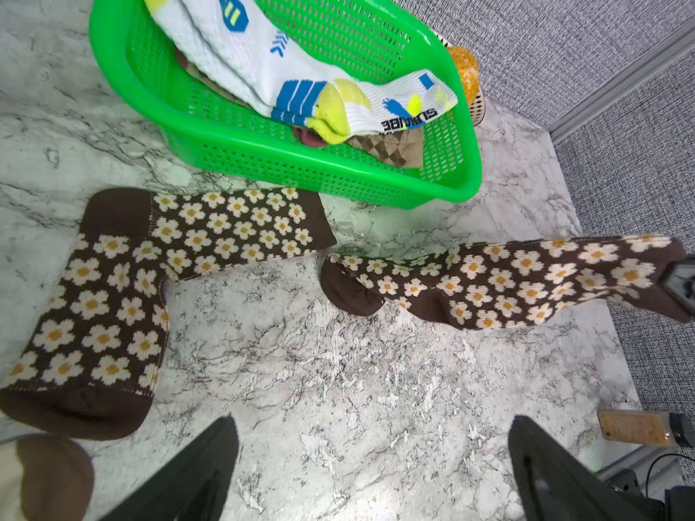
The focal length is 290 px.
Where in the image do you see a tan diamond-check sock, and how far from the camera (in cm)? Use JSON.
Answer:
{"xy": [392, 148], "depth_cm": 41.5}

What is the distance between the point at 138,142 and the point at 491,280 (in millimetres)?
328

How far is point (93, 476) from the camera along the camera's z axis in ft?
0.661

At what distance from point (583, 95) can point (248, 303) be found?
92.2 cm

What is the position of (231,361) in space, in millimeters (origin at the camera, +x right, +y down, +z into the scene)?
(-98, 81, 256)

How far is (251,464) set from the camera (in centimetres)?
23.9

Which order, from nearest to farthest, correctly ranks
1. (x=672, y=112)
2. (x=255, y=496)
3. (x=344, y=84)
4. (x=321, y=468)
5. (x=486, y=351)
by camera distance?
(x=255, y=496) → (x=321, y=468) → (x=344, y=84) → (x=486, y=351) → (x=672, y=112)

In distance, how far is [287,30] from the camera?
0.380m

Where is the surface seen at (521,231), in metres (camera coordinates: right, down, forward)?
(0.332, -0.051, 0.531)

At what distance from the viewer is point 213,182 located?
30.1cm

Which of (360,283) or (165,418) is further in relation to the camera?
(360,283)

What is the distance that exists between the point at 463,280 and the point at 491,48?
60.6 cm

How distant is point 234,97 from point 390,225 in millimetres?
223

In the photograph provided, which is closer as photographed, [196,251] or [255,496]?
[255,496]

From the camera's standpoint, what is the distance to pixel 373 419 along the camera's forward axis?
293mm

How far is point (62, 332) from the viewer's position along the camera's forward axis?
0.705 ft

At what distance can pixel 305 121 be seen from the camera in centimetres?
31.5

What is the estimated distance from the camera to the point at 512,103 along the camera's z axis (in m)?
0.718
